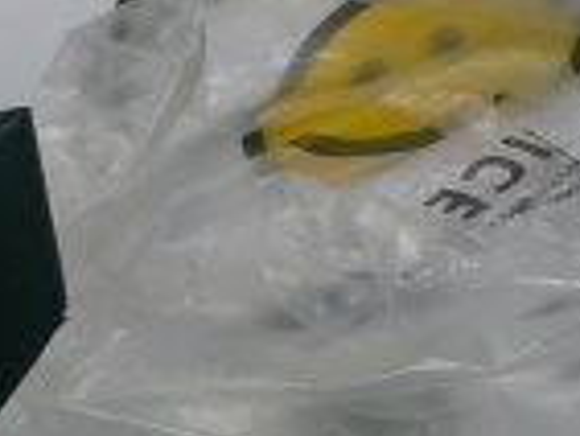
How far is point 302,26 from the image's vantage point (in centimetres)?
26.7

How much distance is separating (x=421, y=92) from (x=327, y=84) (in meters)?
0.032

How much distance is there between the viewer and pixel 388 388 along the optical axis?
0.630 feet

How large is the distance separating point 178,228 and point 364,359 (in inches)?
2.69

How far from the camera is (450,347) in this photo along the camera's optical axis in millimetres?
196

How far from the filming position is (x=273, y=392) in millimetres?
197

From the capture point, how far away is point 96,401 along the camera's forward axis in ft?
0.674

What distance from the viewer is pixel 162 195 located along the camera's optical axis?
253mm

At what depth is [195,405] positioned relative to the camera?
199mm

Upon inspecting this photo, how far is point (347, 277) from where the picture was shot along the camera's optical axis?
0.217 m

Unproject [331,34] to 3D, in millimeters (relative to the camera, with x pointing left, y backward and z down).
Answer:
(-13, -270, -56)

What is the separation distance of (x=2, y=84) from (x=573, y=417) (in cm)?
24.1

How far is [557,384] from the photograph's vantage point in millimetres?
183

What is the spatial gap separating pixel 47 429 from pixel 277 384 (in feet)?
0.162

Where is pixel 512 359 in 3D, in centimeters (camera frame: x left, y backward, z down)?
(-4.8, -19.0, 3.1)

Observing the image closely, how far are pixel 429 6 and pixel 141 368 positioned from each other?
0.132 m

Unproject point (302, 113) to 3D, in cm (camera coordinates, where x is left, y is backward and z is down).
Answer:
(-0.5, -27.0, -3.2)
